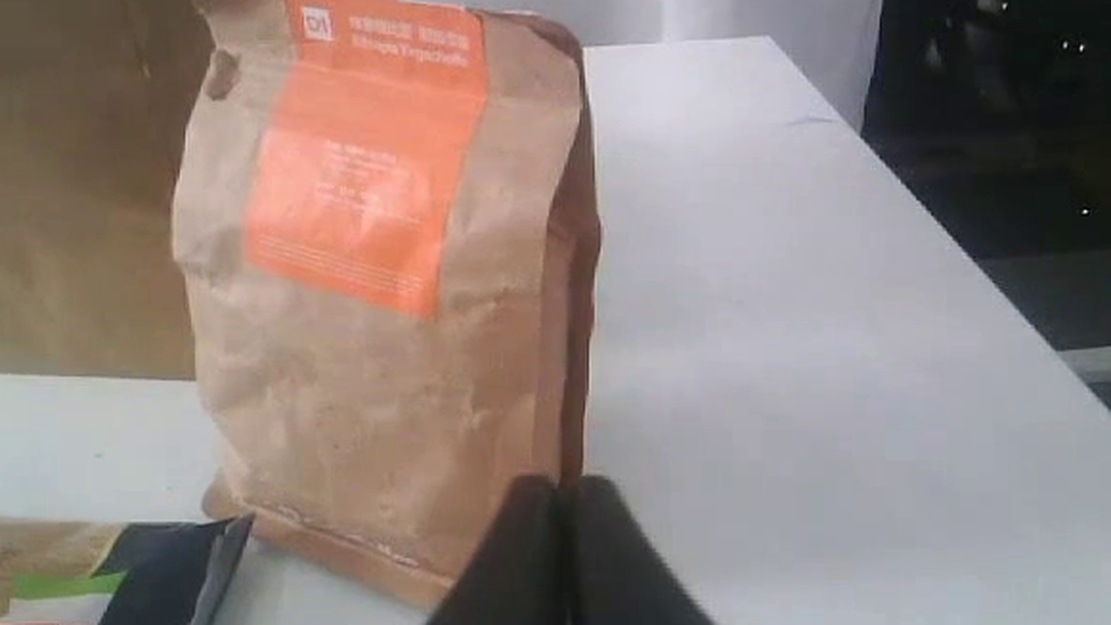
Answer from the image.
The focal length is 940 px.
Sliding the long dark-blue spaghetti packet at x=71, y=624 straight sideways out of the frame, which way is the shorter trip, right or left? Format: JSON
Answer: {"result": "left"}
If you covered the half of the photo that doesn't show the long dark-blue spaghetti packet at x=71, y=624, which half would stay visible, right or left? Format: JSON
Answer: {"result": "left"}
